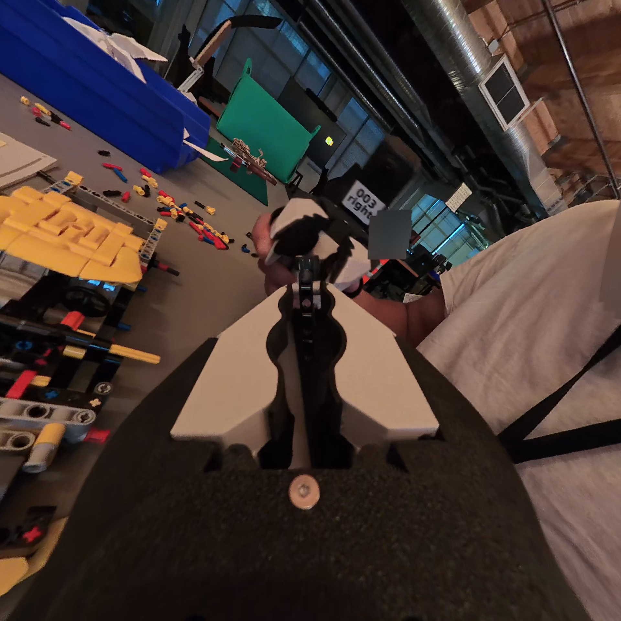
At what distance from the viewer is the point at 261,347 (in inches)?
3.54

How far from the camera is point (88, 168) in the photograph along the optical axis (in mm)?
305

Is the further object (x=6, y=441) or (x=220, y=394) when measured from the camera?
(x=6, y=441)

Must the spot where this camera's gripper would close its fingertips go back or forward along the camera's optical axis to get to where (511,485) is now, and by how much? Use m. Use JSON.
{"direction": "back", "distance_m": 0.098}

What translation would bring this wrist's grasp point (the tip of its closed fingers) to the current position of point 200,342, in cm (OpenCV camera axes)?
(-9.5, 4.2, 7.3)

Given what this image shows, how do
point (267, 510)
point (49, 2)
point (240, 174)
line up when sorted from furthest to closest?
point (240, 174) > point (49, 2) > point (267, 510)

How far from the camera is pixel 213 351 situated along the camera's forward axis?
0.290 ft

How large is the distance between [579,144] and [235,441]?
5.853 m

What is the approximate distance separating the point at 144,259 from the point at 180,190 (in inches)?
11.78

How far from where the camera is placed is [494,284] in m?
0.363

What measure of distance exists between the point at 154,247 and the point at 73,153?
0.747 ft

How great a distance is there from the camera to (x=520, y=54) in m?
3.312

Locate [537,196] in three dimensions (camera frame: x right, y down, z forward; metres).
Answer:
(3.491, -1.757, 4.003)

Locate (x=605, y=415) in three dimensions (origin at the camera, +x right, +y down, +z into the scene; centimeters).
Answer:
(25.2, 9.0, 22.2)

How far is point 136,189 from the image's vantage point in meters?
0.336

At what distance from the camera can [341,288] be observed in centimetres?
17.6

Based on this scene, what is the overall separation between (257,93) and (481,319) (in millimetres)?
1346

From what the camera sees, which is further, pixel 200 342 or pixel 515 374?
pixel 515 374

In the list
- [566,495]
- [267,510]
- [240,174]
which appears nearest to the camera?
[267,510]

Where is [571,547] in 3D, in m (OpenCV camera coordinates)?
(0.203, 0.185, 0.203)

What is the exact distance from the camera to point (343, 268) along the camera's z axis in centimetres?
17.0

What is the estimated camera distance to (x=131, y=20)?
4.312 m

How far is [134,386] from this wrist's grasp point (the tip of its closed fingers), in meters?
0.128

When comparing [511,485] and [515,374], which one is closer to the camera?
[511,485]

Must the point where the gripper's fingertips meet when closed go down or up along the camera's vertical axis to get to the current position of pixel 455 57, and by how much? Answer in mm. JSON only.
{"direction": "up", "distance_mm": 2783}

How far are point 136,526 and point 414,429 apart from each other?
6.0 cm

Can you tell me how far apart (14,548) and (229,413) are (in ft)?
0.299
